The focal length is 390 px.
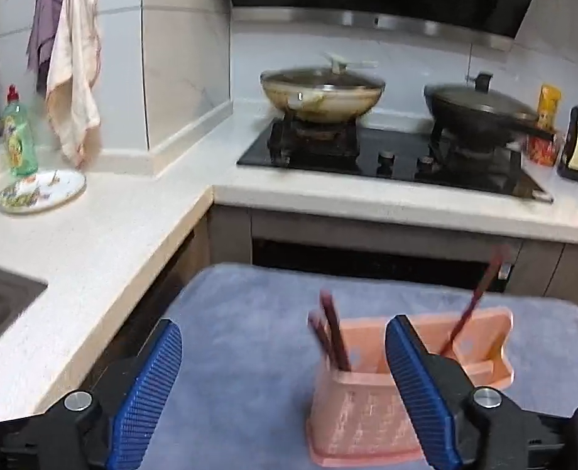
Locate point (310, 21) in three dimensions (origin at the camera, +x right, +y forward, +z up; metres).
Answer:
(0.070, 1.095, 0.675)

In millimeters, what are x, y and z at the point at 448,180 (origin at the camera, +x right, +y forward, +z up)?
(371, 838, 125)

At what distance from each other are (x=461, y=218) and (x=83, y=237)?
2.285 feet

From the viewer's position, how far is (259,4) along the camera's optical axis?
1025 millimetres

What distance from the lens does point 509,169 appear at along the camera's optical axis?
889 millimetres

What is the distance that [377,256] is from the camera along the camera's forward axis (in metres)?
0.809

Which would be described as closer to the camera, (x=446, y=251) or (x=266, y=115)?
(x=446, y=251)

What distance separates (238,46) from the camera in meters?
1.173

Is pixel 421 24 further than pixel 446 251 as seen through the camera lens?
Yes

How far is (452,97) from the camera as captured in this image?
2.741 feet

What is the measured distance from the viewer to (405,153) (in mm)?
980

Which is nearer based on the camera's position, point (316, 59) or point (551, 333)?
point (551, 333)

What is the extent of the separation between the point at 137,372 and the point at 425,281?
0.813 metres

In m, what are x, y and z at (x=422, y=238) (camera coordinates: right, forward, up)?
(0.275, 0.766, -0.008)

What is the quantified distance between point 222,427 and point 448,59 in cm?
120.4

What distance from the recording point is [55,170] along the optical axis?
2.535 ft

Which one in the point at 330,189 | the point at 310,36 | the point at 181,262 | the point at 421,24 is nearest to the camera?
the point at 181,262

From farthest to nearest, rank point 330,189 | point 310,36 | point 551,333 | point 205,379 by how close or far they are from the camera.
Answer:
point 310,36 → point 330,189 → point 551,333 → point 205,379

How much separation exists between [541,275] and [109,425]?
94.4 cm

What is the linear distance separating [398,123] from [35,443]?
1.277 metres

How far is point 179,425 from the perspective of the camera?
0.365 metres

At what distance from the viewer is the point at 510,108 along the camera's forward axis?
780 millimetres

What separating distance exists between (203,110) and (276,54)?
33.5 centimetres
